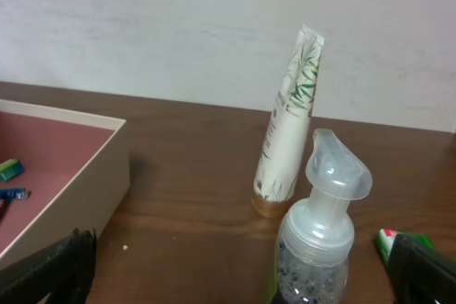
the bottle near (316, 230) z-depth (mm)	166
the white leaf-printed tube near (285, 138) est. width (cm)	3.8
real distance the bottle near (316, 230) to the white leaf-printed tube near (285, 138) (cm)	14.4
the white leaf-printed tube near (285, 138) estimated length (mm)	207
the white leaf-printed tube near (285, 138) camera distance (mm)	298
